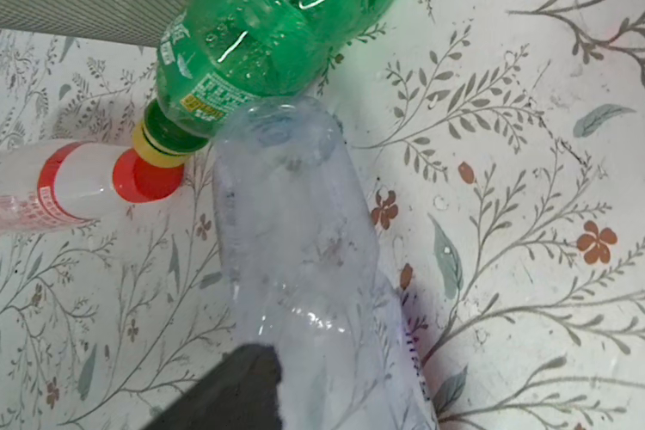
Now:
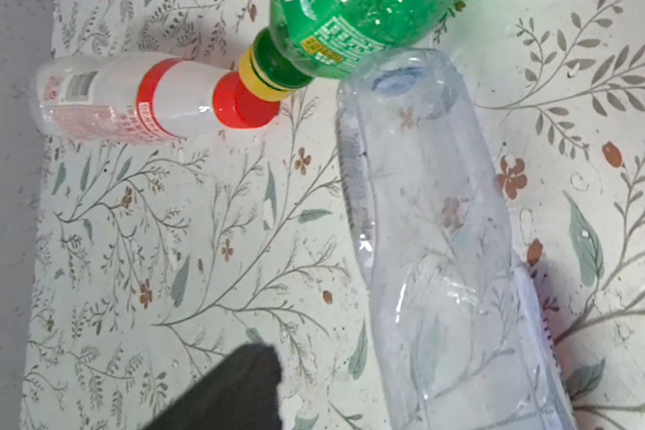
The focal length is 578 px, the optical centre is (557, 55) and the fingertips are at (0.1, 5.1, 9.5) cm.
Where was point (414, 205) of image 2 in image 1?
[301, 250]
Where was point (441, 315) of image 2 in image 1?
[327, 355]
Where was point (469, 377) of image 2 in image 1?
[352, 410]
